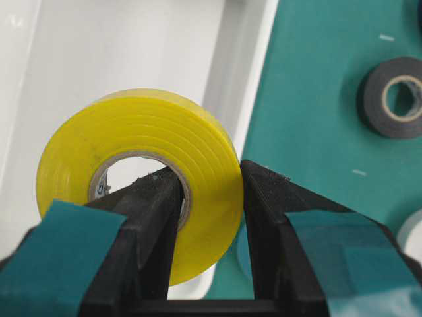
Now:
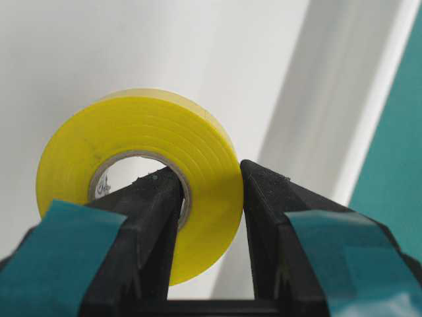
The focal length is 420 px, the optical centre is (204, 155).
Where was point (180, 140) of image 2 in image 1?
moved
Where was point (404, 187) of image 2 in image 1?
[285, 143]
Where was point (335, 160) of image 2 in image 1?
[232, 127]
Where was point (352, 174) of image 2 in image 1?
[241, 134]
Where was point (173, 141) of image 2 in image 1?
moved
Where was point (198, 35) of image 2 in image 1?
[148, 62]
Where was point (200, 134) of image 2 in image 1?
moved
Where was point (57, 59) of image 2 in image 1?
[65, 84]
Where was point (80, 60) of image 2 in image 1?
[79, 83]
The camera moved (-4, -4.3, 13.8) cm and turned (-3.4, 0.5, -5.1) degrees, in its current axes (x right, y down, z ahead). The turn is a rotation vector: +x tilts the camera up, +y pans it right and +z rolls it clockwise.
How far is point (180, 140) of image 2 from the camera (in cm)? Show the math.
Match in image 1: it moved, so can't triangulate
Estimated depth ≈ 13.6 cm
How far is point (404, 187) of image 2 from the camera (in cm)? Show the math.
Match in image 1: (285, 143)
Lens distortion: small
Corrected for the turn = (285, 143) rotated by (3.4, -0.5, 5.1) degrees = (283, 125)
Parallax in x = 283 − 404 = -121 px
Pixels from centre = 283 − 204 = 79 px
Depth = (focal length × move right − pixels from centre × move ahead) ÷ parallax = (420 × (-4) − 79 × 13.8) ÷ (-121) = (-1680 − 1090.2) ÷ (-121) = -2770.2 ÷ (-121) = 22.9 cm
